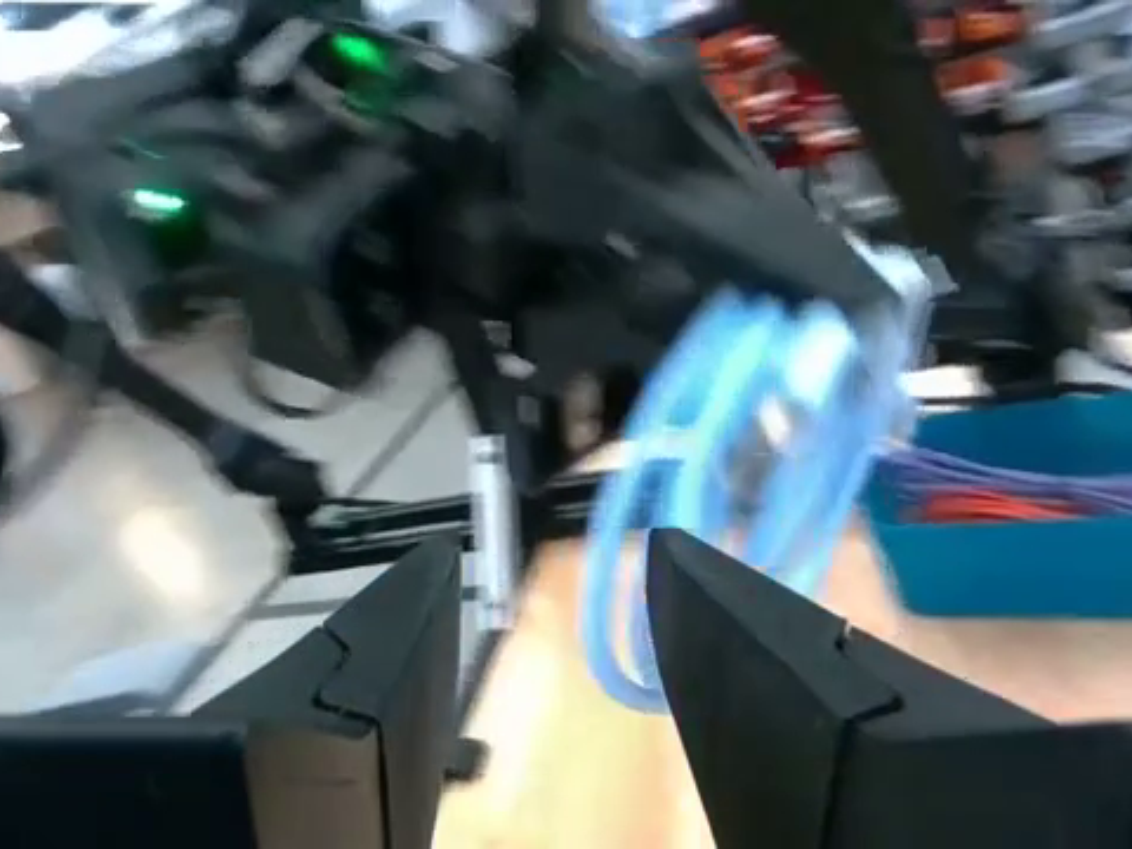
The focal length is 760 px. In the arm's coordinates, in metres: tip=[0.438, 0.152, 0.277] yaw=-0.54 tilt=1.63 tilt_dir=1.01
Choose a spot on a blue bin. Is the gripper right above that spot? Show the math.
Blue bin: at (1130, 567)
Going straight down, the gripper lands: below the image
Gap right in the image ≈ 0.239 m
Gap up in the image ≈ 0.231 m
Image right, in the arm's axes = (cos(yaw), sin(yaw)) = (cos(-0.54), sin(-0.54)) = (0.858, -0.514)
Image up, in the arm's axes = (-sin(yaw), cos(yaw)) = (0.514, 0.858)
Move = gap right * image right + gap up * image up = 0.239 * (0.858, -0.514) + 0.231 * (0.514, 0.858) = (0.324, 0.075) m
Goal = tip + move = (0.438, 0.152) + (0.324, 0.075) = (0.762, 0.227) m
Length of the move = sqrt(0.324^2 + 0.075^2) = 0.333 m
Lined up (within 0.02 m)? 0.333 >= 0.02, so no
